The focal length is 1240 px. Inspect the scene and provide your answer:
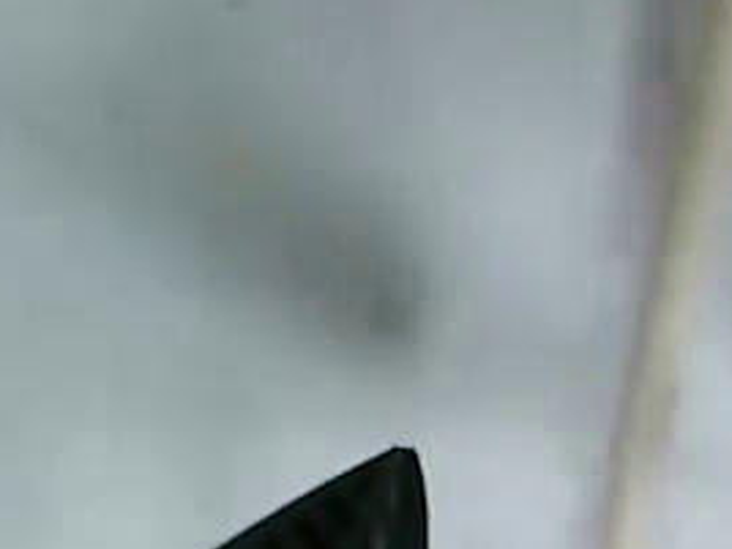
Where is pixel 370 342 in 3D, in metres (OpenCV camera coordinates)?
(0.001, 0.009, 0.165)

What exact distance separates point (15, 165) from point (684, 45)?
0.084 m

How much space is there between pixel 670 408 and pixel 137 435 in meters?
0.073

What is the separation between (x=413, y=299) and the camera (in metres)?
0.163

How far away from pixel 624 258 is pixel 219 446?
0.199ft

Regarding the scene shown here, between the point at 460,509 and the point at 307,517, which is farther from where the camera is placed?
the point at 460,509

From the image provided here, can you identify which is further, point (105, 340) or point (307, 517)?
point (105, 340)

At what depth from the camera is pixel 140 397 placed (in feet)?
0.555

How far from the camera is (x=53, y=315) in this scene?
0.539 ft

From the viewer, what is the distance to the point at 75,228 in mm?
160

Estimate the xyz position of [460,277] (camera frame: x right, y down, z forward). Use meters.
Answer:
(0.012, 0.000, 0.161)

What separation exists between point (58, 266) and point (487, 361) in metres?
0.057

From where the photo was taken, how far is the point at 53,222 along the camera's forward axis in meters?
0.159

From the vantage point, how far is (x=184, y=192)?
15.8 cm

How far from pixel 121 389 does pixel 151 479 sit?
0.047 feet

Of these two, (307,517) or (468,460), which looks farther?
(468,460)

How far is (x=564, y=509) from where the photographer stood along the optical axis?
176mm

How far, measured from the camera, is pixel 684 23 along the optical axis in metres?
0.150

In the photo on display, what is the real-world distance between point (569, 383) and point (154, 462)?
0.191 ft

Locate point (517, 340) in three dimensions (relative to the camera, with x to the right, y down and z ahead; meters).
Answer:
(0.020, 0.009, 0.165)

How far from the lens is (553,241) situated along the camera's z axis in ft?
0.523
